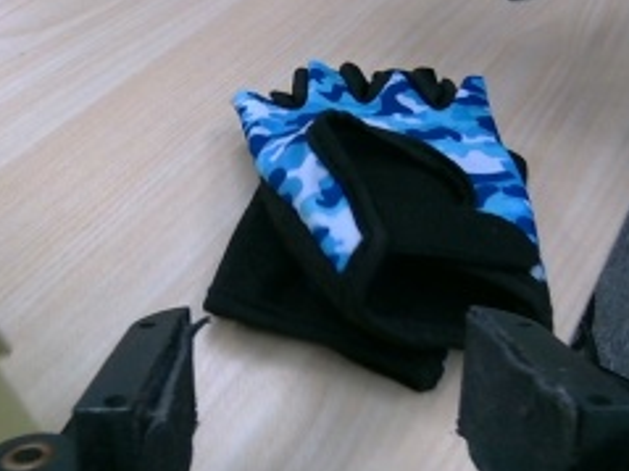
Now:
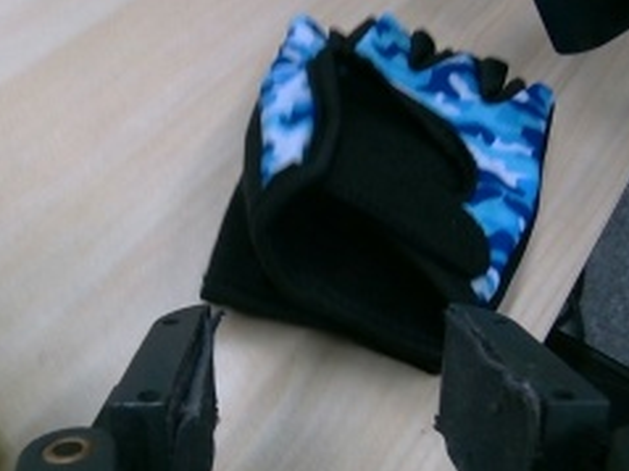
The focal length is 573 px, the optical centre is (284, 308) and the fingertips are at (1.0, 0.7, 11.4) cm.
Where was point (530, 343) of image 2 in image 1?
[558, 347]
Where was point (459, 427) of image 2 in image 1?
[483, 432]
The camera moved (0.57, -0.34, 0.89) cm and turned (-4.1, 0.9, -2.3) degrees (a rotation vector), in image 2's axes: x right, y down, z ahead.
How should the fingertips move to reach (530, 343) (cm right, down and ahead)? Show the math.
In image 1: (558, 347)
Lens distortion: small
Corrected for the turn = (558, 347) rotated by (4.1, -0.9, 2.3) degrees = (545, 316)
Parallax in y = 316 - 343 = -27 px
Pixels from centre = 316 - 308 = 8 px
Depth = (focal length * move down - pixels from centre * move ahead) / parallax = (573 * (-0.34) - 8 * 0.89) / (-27) = (-194.82 - 7.12) / (-27) = -201.94 / (-27) = 7.5 cm
Right of the camera = (x - centre x) * depth / focal length = (530 - 284) * 7.5 / 573 = 3.2 cm
Down from the camera = (y - centre y) * depth / focal length = (343 - 308) * 7.5 / 573 = 0.5 cm
From the fingertips = (right, down, depth) - fingertips = (3.2, 0.5, 7.5) - (1.0, 0.7, 11.4) = (2.2, -0.2, -3.9) cm
Is that point where the fingertips would close? maybe
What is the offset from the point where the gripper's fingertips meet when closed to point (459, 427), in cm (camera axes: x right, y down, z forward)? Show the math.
In image 1: (483, 432)
Lens distortion: small
Corrected for the turn = (483, 432) rotated by (4.1, -0.9, 2.3) degrees = (466, 397)
Parallax in y = 397 - 427 = -30 px
Pixels from centre = 397 - 308 = 89 px
Depth = (focal length * move down - pixels from centre * move ahead) / parallax = (573 * (-0.34) - 89 * 0.89) / (-30) = (-194.82 - 79.21) / (-30) = -274.03 / (-30) = 9.1 cm
Right of the camera = (x - centre x) * depth / focal length = (459 - 284) * 9.1 / 573 = 2.8 cm
Down from the camera = (y - centre y) * depth / focal length = (427 - 308) * 9.1 / 573 = 1.9 cm
From the fingertips = (right, down, depth) - fingertips = (2.8, 1.9, 9.1) - (1.0, 0.7, 11.4) = (1.8, 1.2, -2.3) cm
Is that point where the fingertips would close? yes
